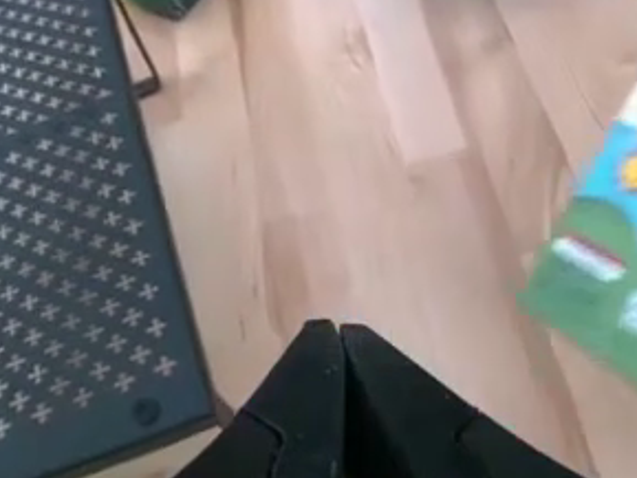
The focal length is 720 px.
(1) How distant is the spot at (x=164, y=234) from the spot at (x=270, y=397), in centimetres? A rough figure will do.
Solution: 21 centimeters
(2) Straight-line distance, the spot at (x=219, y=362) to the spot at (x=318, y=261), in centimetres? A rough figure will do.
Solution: 8 centimeters
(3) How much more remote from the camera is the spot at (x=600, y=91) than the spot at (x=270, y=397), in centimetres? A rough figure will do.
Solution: 37 centimeters
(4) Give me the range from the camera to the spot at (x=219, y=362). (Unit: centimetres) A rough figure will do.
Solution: 40 centimeters
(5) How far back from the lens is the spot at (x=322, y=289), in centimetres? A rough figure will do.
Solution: 41 centimeters
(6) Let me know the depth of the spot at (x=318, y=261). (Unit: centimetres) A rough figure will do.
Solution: 42 centimeters
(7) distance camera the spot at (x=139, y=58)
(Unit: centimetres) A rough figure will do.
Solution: 54 centimeters
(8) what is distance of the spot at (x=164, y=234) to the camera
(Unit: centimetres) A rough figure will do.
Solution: 28 centimeters
